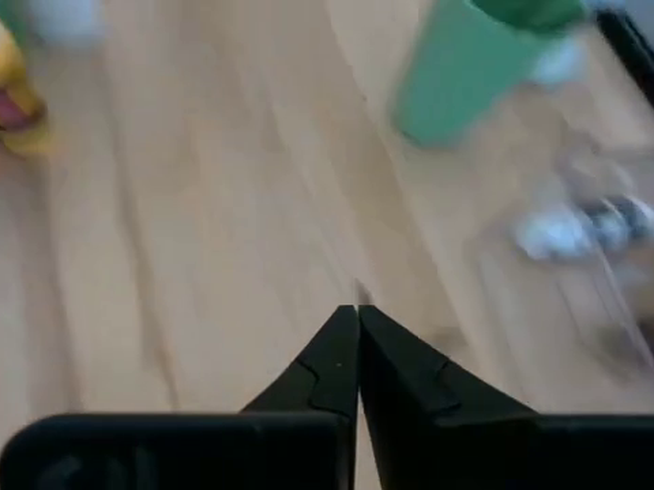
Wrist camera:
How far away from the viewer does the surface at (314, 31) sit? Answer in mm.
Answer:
The surface at (314, 31) appears at a camera distance of 390 mm.
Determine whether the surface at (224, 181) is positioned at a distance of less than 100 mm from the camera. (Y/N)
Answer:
N
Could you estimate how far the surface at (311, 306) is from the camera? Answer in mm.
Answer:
Seen from the camera, the surface at (311, 306) lies at a depth of 289 mm.
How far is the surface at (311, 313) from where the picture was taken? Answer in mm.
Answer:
The distance from the camera to the surface at (311, 313) is 288 mm.
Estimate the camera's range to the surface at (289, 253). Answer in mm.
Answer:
The depth of the surface at (289, 253) is 300 mm.
